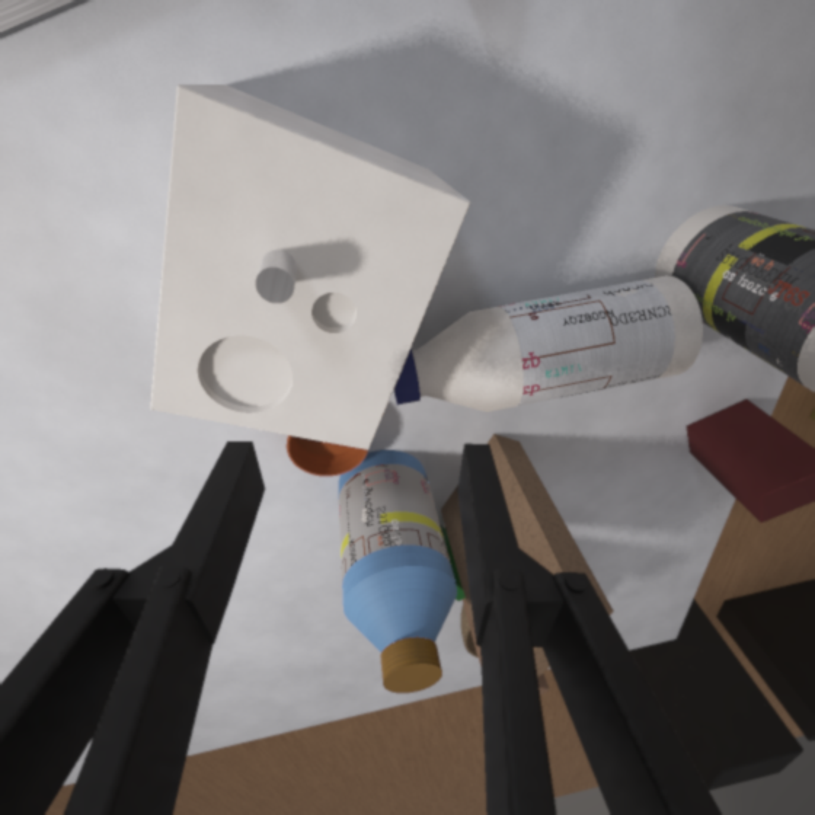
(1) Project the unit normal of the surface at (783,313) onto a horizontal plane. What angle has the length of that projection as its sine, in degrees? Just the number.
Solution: 90
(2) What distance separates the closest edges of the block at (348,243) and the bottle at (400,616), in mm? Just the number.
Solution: 68
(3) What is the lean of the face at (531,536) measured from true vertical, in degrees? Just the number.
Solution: 0
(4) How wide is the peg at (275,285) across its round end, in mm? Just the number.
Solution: 12
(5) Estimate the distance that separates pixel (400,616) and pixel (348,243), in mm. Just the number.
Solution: 180
